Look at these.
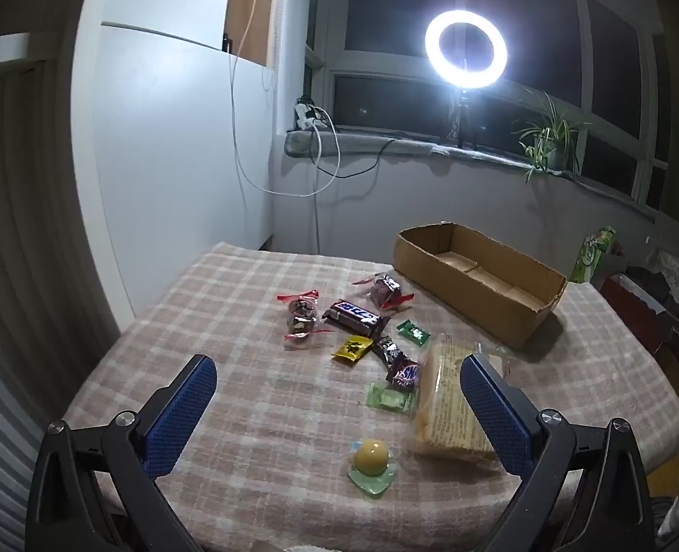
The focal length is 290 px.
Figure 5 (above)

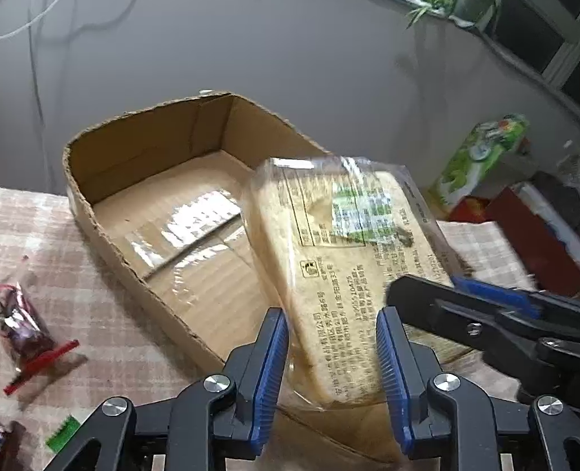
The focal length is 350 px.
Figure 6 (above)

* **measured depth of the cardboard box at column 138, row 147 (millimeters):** 237
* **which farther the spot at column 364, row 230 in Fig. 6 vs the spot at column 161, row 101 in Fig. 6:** spot at column 161, row 101 in Fig. 6
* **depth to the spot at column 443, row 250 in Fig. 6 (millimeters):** 149
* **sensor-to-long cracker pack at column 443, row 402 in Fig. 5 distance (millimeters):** 194
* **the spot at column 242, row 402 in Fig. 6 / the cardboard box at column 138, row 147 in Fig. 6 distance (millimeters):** 218
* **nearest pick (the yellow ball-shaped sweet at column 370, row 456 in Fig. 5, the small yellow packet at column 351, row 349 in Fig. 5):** yellow ball-shaped sweet
